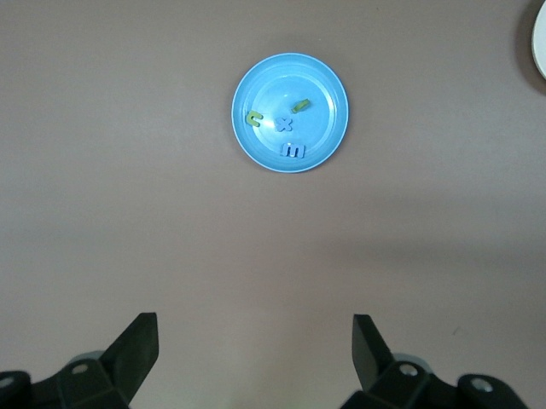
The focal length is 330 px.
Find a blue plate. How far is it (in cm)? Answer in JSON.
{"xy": [291, 106], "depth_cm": 57.9}
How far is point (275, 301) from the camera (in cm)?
63.8
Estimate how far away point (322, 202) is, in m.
0.605
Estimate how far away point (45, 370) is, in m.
0.691
